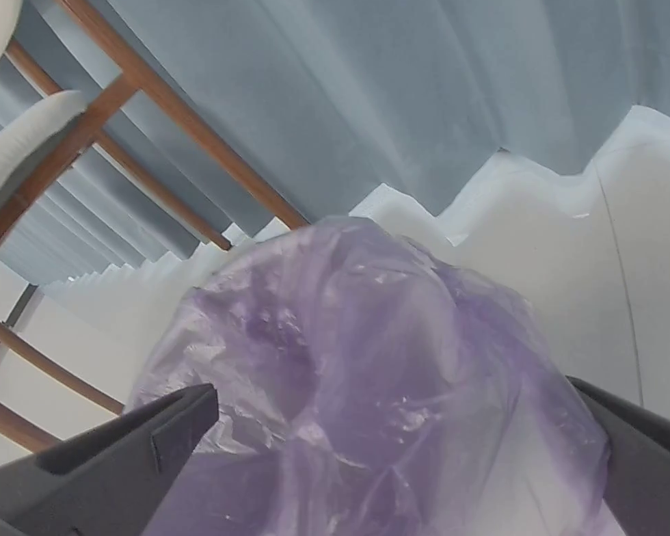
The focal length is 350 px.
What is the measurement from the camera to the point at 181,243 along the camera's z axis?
0.815 metres

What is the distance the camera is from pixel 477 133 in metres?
0.381

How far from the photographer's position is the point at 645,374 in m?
0.235

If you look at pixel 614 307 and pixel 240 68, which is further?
pixel 240 68

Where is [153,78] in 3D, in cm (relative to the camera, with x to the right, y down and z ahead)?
(-20.8, -20.1, 33.8)

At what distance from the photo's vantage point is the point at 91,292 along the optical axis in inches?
49.22

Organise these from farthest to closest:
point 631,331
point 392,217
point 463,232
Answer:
point 392,217
point 463,232
point 631,331

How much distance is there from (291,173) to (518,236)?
314 millimetres

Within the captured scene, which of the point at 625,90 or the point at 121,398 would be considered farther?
the point at 121,398

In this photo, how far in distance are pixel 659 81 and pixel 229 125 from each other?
0.537m

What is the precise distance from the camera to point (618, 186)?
33.1cm

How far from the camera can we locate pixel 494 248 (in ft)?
1.298

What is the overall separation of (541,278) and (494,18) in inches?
10.87

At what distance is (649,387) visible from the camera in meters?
0.228

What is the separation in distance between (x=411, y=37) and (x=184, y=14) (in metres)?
0.262

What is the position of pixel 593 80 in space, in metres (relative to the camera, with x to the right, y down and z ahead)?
(0.265, -0.188, 0.270)

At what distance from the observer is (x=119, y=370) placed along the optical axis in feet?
2.651

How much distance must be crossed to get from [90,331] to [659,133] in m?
1.465

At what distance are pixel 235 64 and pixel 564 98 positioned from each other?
0.377 meters

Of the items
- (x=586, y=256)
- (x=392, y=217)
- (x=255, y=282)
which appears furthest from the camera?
(x=392, y=217)

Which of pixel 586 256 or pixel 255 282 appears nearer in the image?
pixel 255 282

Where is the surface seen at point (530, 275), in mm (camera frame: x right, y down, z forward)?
(214, 13, 355)

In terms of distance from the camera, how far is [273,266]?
20.1 cm
